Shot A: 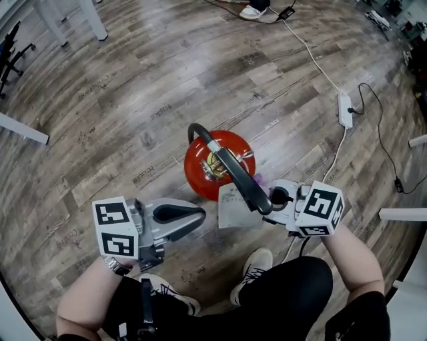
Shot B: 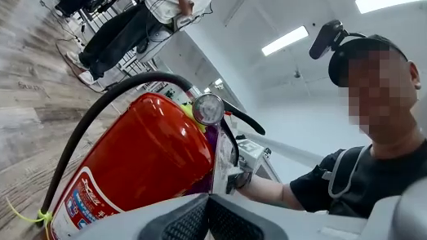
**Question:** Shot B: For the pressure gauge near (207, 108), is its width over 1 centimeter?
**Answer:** Yes

